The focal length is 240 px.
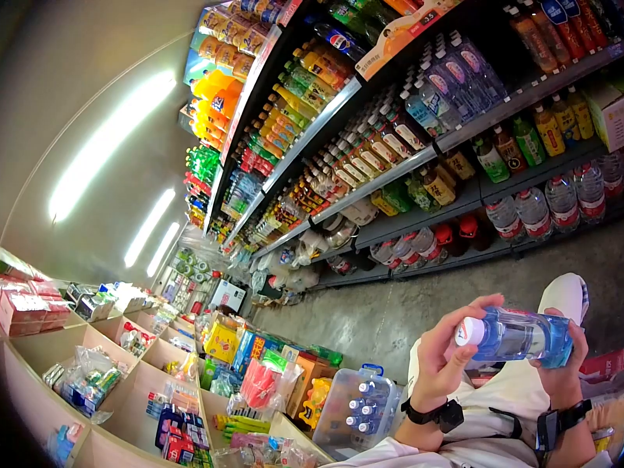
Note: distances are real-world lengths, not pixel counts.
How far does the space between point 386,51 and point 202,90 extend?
0.889 metres

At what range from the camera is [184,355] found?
5.827 ft

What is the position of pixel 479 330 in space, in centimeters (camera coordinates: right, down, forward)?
(15.8, 9.6, 17.6)

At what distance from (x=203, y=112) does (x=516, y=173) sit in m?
1.459

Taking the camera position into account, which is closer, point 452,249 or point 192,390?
point 192,390

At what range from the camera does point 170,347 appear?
5.506ft

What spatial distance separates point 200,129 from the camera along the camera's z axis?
1.134 meters

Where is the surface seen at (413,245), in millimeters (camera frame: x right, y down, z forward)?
(616, 72, 1371)

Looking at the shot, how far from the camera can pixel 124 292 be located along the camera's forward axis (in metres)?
1.634

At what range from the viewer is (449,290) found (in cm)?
134.4

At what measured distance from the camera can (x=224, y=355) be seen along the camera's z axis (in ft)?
5.678

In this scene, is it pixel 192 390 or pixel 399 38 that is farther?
pixel 192 390

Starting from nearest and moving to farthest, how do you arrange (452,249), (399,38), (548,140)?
(399,38), (548,140), (452,249)

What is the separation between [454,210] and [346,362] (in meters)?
1.508

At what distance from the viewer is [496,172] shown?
721 millimetres

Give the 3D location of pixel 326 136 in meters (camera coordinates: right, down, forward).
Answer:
(0.075, -0.550, 1.276)

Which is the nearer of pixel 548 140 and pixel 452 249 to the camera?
pixel 548 140

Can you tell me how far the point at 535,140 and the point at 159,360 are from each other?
278.2 cm

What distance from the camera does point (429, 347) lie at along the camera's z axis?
213 mm

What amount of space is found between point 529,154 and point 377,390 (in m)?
1.060

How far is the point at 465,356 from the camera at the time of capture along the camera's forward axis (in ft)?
0.589

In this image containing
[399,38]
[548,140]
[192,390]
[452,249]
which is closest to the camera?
[399,38]

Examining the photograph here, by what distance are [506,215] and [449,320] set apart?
1024mm
